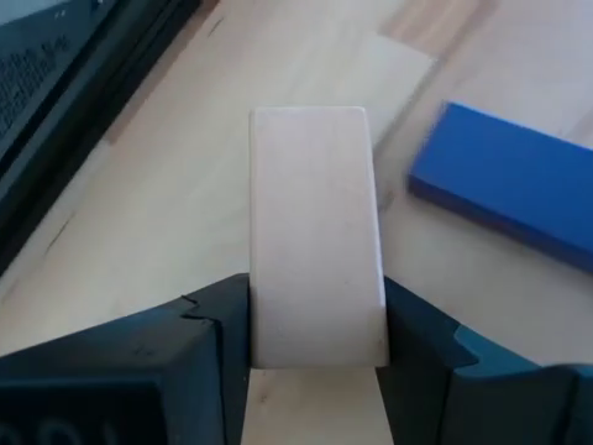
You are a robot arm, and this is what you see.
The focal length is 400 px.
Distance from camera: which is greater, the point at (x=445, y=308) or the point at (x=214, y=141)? The point at (x=214, y=141)
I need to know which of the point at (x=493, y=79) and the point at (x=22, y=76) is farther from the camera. The point at (x=22, y=76)
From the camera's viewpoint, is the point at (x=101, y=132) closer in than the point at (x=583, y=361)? No
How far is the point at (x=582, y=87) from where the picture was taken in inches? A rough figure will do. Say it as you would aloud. Five inches
